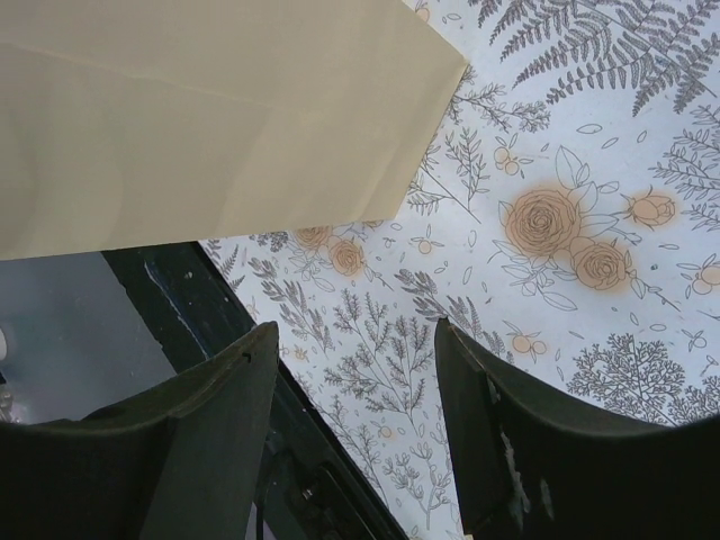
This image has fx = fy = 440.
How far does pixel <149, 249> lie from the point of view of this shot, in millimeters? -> 460 mm
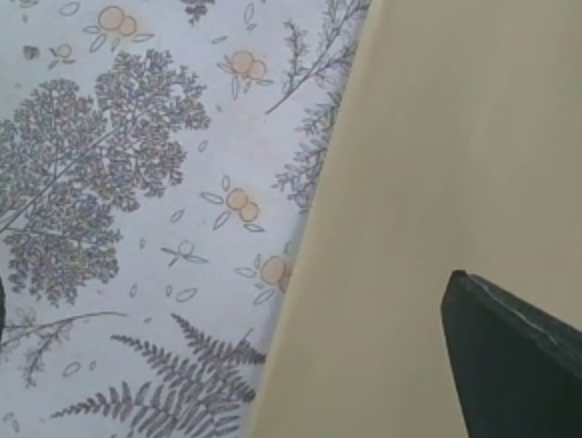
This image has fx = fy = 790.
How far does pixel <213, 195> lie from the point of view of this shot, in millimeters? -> 349 mm
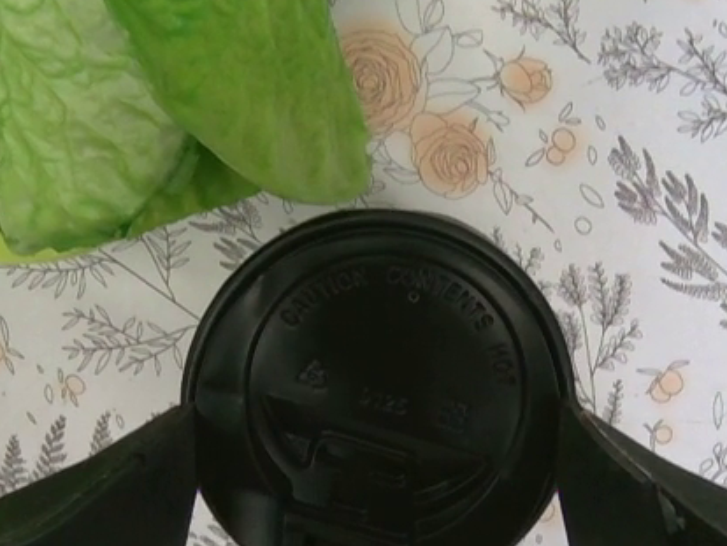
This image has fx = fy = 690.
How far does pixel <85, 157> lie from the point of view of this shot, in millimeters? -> 127 mm
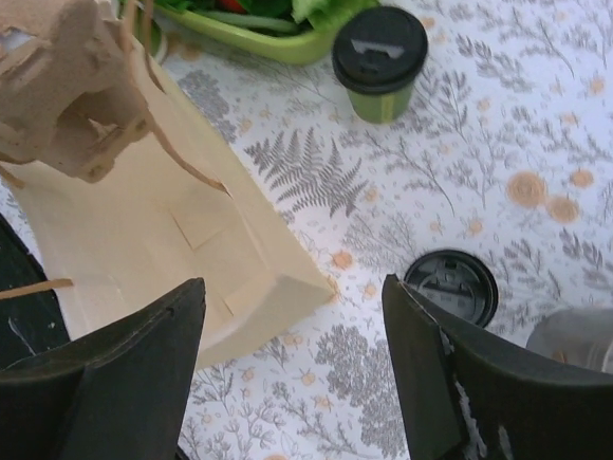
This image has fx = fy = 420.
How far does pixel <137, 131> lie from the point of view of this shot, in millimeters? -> 240 mm
